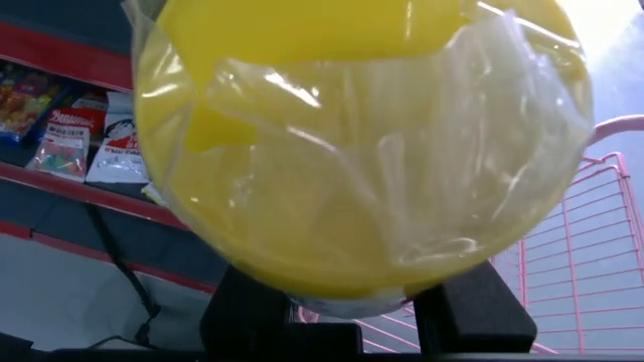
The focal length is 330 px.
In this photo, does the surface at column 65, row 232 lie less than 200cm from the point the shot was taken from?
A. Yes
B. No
A
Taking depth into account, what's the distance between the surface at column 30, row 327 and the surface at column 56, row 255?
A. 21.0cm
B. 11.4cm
A
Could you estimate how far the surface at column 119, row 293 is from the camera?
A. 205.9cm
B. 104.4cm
B
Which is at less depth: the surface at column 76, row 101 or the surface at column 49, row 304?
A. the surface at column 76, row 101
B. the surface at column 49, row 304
A
